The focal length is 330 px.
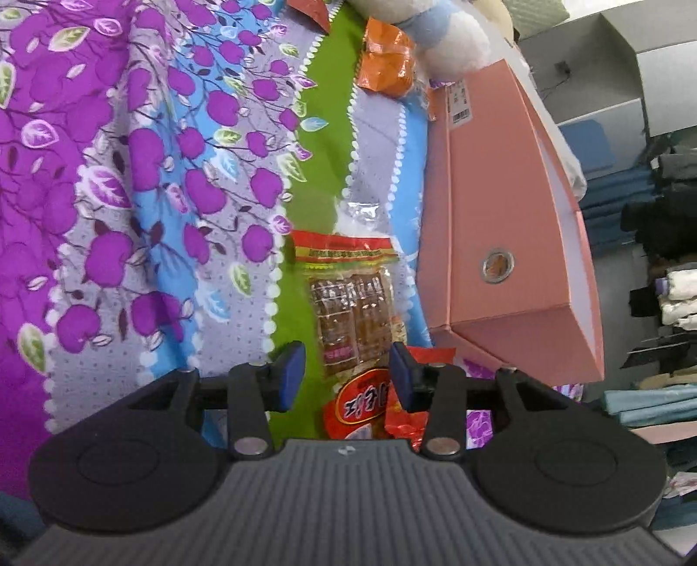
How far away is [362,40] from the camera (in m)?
0.287

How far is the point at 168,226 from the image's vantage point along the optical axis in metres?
0.119

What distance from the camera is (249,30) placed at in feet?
0.638

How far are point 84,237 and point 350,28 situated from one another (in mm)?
325

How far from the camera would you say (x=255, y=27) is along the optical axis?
199mm

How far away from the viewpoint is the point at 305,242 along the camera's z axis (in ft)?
0.605

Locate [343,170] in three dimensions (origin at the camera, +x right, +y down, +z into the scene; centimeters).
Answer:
(-0.3, -7.0, 21.4)

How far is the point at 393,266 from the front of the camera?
221 mm

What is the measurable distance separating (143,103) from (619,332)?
263.1 centimetres

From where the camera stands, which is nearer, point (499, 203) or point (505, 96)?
point (499, 203)

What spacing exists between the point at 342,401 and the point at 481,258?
13.8 centimetres

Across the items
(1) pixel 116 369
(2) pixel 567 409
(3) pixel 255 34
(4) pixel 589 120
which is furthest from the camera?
(4) pixel 589 120

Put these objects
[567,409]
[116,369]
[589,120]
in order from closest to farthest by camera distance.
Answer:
[567,409]
[116,369]
[589,120]

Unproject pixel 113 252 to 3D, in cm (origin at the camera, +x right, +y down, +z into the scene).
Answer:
(-9.6, -0.9, 10.8)

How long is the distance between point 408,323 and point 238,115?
174mm

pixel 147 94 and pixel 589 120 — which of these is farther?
pixel 589 120

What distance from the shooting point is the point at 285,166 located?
187mm

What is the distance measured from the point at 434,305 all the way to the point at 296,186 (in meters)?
0.130

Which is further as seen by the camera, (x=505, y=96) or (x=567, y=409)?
(x=505, y=96)

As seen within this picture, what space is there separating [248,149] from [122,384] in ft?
0.451

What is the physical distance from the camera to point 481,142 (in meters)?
0.269

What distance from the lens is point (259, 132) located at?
17.9cm

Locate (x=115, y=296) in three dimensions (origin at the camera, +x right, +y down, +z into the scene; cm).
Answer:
(-9.3, 0.9, 10.6)
